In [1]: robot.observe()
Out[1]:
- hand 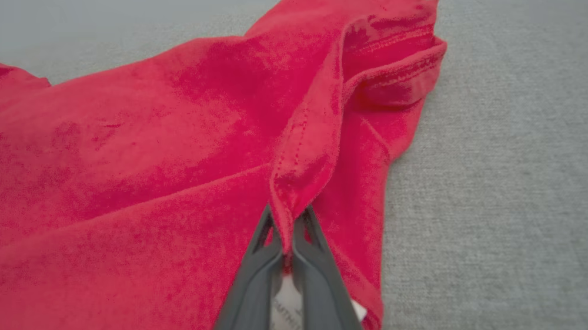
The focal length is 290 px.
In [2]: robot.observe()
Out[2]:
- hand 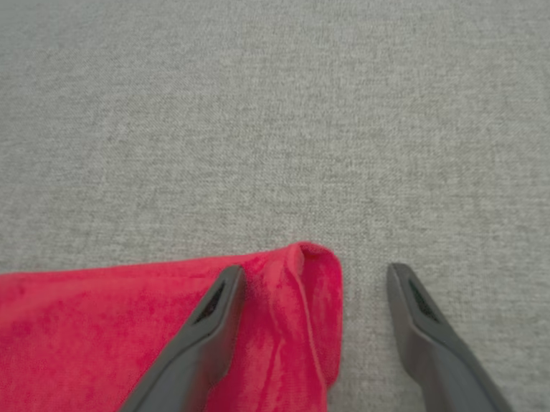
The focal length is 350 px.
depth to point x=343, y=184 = 4.4 inches
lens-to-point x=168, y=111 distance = 5.7 inches
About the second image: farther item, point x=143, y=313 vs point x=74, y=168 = Point x=74, y=168
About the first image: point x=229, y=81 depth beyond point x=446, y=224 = 1.5 inches
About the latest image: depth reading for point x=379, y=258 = 3.8 inches
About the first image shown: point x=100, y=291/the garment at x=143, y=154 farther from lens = The garment at x=143, y=154
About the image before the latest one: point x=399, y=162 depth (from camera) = 5.3 inches
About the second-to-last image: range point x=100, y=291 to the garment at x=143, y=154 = 2.5 inches
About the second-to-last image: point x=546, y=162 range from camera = 5.0 inches
